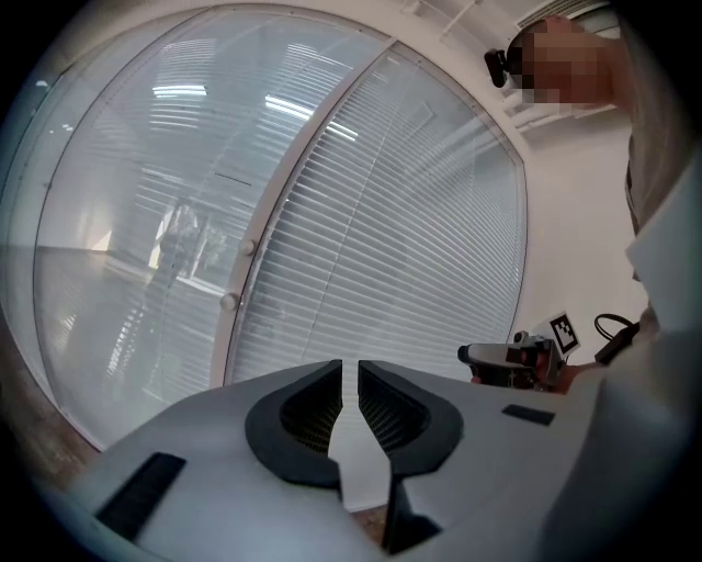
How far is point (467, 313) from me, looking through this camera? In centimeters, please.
51.9 cm.
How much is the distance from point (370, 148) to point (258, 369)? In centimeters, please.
61.9 cm.
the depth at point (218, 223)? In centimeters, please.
26.2 cm.
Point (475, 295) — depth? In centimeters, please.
52.6 cm.
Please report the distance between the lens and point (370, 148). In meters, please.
0.374 m.
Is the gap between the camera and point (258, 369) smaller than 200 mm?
No.
